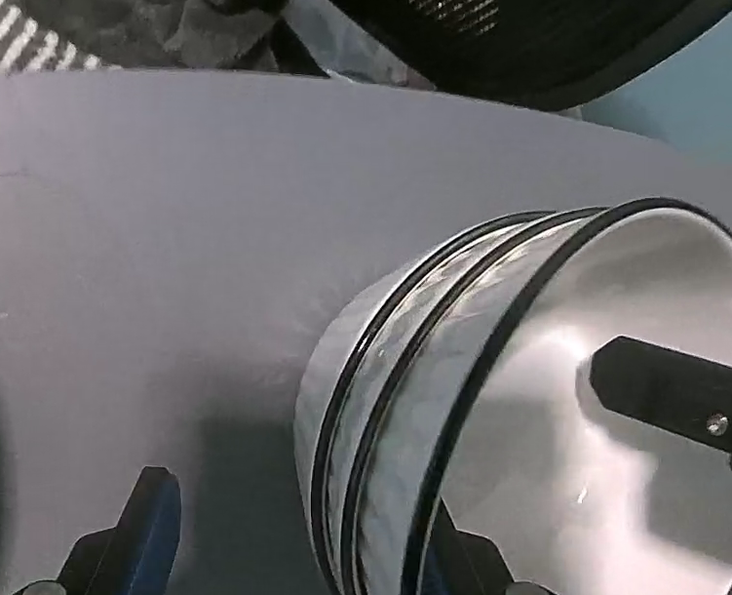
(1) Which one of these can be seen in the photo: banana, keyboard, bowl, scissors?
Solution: Bowl
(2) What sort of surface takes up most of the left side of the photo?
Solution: It is a smooth, plain grey tabletop.
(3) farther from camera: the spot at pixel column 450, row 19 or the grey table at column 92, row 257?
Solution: spot at pixel column 450, row 19
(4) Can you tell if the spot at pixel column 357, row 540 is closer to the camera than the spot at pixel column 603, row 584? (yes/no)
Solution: yes
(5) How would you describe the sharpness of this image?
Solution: Slightly soft and grainy
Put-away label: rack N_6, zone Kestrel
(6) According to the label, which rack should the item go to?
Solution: The item should go to rack N_6.
